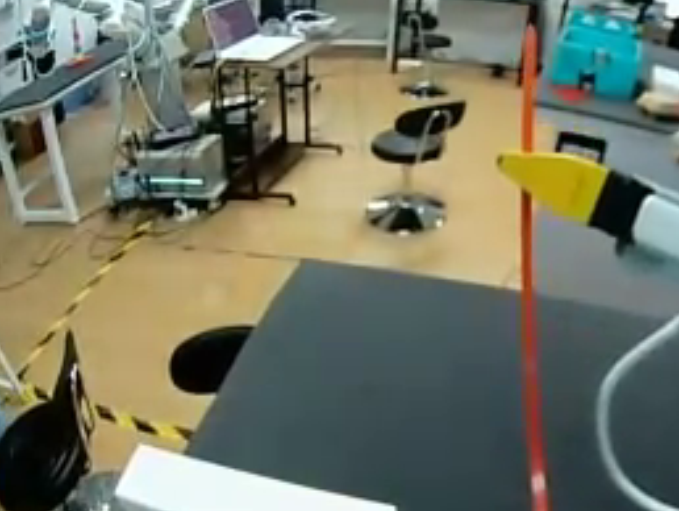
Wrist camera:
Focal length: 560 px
The picture puts the point at (251, 148) at a depth of 2.86 metres.
Measured from the camera, the point at (556, 53) is 1.73 metres away.
The point at (438, 169) has a depth from the camera of 3.02 metres.
From the camera's viewpoint, the closer of the point at (161, 217) and the point at (614, 148) is the point at (614, 148).
Of the point at (601, 198) and the point at (614, 338), the more distant from the viewpoint is the point at (614, 338).
The segment joining the point at (556, 53) and the point at (161, 217) has a length of 1.99 metres.
